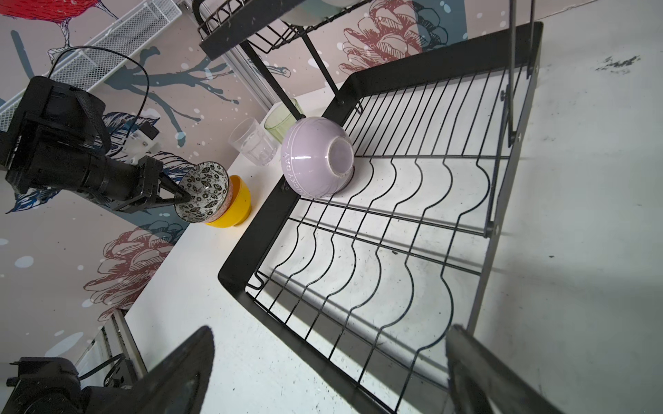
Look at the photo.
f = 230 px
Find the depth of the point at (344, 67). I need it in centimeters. 62.7
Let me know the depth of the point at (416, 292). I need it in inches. 9.2
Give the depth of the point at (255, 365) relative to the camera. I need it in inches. 11.6
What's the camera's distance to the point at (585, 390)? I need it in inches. 6.1
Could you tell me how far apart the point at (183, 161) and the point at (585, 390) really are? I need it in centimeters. 83.2
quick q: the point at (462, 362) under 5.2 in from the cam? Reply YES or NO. YES
